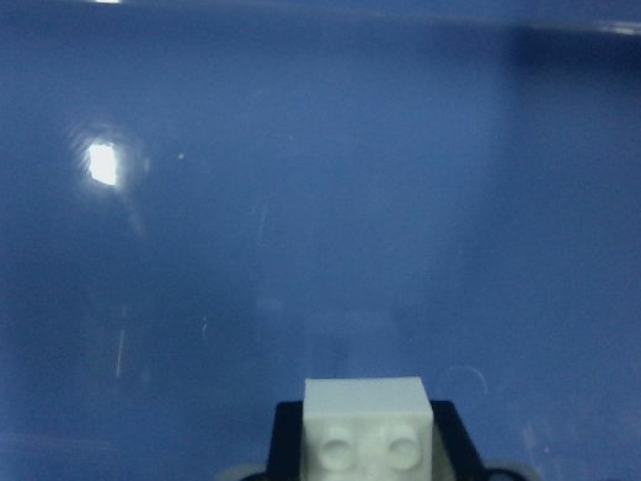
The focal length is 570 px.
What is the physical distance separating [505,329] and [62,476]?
147 millimetres

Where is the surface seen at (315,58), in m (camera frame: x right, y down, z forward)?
(-0.001, -0.050, 0.157)

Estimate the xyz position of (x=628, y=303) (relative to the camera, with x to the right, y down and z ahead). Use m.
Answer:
(0.094, 0.019, 0.175)

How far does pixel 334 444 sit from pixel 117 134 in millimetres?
102

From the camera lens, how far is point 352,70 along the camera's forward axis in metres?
0.158

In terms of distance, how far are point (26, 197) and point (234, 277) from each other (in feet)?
0.207

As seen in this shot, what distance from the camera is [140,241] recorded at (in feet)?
0.546

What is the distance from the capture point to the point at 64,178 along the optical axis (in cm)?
16.2

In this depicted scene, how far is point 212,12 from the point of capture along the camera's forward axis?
0.503 feet

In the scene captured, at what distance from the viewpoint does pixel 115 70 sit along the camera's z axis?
0.511ft

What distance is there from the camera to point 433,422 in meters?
0.146

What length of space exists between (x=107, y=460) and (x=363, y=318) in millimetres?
93

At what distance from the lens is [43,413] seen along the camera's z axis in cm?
17.7

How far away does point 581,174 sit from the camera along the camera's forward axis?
16.6cm

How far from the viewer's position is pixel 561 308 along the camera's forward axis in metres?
0.174

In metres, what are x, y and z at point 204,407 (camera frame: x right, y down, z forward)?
(-0.036, 0.052, 0.178)

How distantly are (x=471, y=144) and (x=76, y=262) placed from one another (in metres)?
0.120

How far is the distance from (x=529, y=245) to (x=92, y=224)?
128mm
